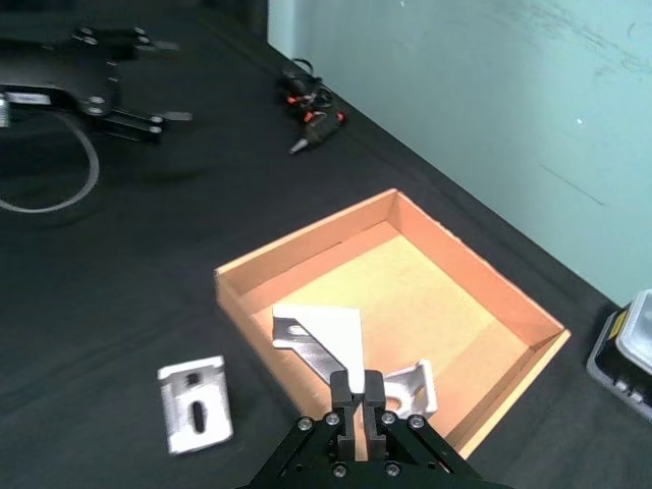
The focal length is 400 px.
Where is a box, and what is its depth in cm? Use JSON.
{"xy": [431, 301], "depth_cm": 36.3}
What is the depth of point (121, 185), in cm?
38.9
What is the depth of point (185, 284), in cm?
32.8
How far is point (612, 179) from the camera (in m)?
0.605
